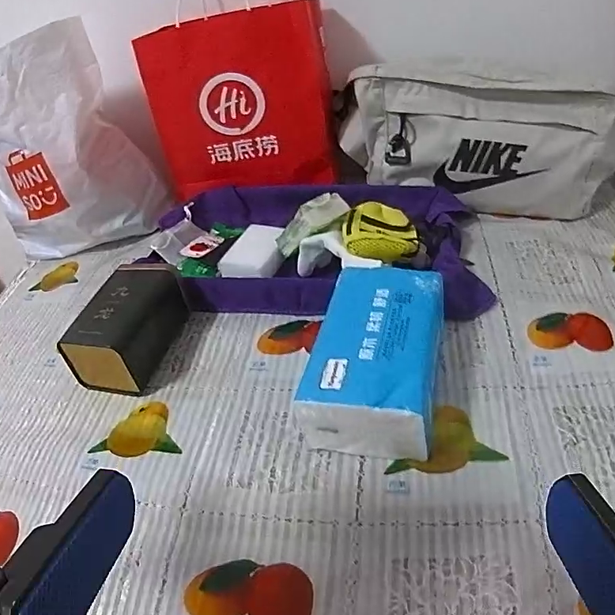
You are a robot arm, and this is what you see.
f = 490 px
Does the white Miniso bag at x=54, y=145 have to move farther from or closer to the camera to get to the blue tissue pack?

closer

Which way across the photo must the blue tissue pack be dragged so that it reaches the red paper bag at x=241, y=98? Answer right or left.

left

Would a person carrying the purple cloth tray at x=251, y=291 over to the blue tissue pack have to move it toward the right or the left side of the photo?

right

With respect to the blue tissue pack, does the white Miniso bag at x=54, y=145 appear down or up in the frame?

up

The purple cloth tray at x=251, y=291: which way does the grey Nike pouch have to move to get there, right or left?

left

